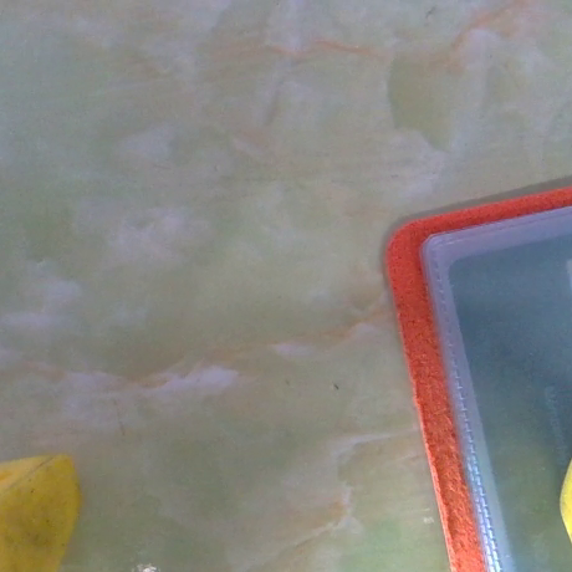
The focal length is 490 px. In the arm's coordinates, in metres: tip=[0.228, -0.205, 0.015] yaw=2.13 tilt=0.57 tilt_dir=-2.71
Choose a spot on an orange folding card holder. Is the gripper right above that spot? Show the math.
Orange folding card holder: at (403, 258)
Where the gripper would land: (317, 446)
Offset right in the picture: about 0.017 m
Offset up in the picture: about 0.038 m
Picture right, in the arm's axes = (cos(yaw), sin(yaw)) = (cos(2.13), sin(2.13)) = (-0.531, 0.848)
Picture up, in the arm's axes = (-sin(yaw), cos(yaw)) = (-0.848, -0.531)
Move = offset right * picture right + offset up * picture up = 0.017 * (-0.531, 0.848) + 0.038 * (-0.848, -0.531) = (-0.041, -0.006) m
Goal = tip + move = (0.228, -0.205) + (-0.041, -0.006) = (0.187, -0.211) m
Length of the move = sqrt((-0.041)^2 + (-0.006)^2) = 0.041 m
Lined up (within 0.02 m)? 0.041 >= 0.02, so no
